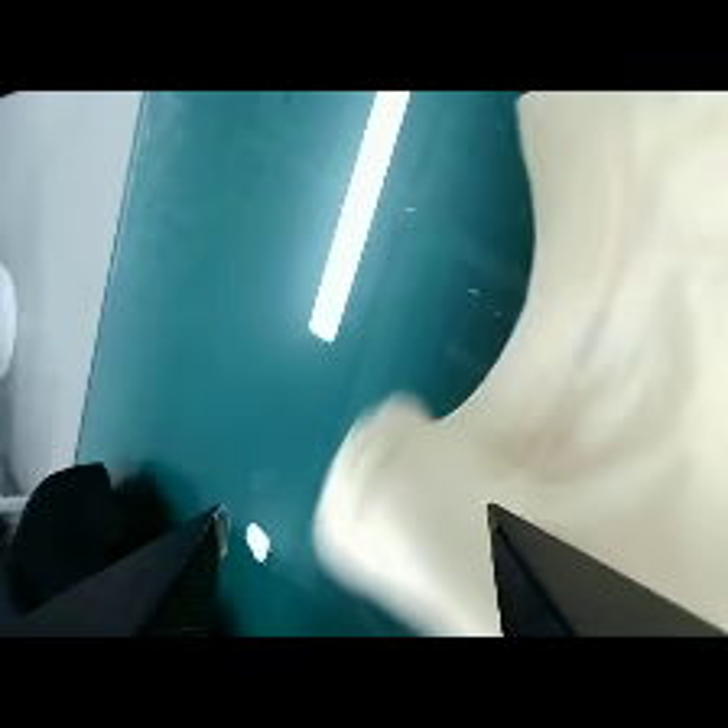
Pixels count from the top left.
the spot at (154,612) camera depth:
0.127 m.
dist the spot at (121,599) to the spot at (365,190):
0.251 m.
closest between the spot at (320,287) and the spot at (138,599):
The spot at (138,599).
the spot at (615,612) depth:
0.111 m.
